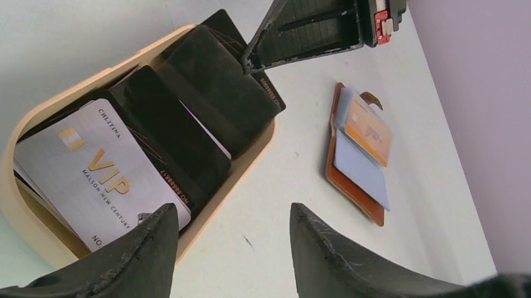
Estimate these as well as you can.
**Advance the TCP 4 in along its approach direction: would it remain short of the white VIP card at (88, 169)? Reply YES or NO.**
NO

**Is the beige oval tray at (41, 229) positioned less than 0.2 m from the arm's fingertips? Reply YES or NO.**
YES

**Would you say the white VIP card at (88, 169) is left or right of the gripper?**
left

